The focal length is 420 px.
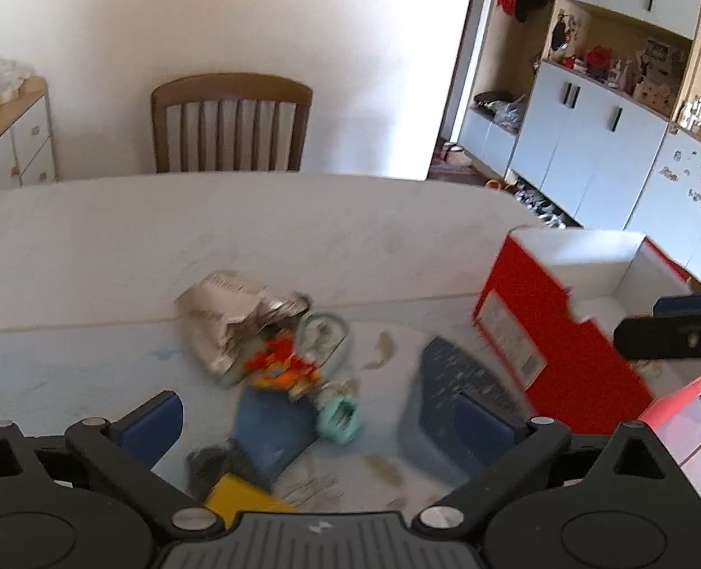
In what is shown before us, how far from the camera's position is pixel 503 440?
4.00 inches

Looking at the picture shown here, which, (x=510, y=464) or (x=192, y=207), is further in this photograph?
(x=192, y=207)

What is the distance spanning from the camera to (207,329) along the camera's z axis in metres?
0.32

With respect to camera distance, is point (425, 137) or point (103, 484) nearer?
point (103, 484)

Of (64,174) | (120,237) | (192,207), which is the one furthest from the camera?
(64,174)

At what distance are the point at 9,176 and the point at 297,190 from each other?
667 mm

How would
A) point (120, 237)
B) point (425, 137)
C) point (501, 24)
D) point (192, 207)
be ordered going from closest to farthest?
point (120, 237)
point (192, 207)
point (425, 137)
point (501, 24)

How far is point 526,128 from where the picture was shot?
8.039ft

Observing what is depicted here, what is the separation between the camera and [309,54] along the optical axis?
3.658ft

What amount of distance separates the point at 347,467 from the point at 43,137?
3.805 ft

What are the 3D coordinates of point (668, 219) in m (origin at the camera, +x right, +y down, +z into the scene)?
(1.556, -0.320, 1.606)

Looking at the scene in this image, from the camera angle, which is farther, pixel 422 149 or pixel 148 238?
pixel 422 149

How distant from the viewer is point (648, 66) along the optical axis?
1.73 m

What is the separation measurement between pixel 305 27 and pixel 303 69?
0.13 metres

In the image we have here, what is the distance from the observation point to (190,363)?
32.4 cm

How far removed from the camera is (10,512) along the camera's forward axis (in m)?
0.04

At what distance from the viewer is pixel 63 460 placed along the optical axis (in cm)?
7.4

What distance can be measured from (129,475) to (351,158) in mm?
1408

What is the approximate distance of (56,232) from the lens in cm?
42.0

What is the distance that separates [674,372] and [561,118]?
221.6 cm

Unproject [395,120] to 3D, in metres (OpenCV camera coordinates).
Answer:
(0.156, -0.554, 1.355)

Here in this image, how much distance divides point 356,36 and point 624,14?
1.67 metres

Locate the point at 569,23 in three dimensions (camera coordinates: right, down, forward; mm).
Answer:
(1429, -1656, 2039)
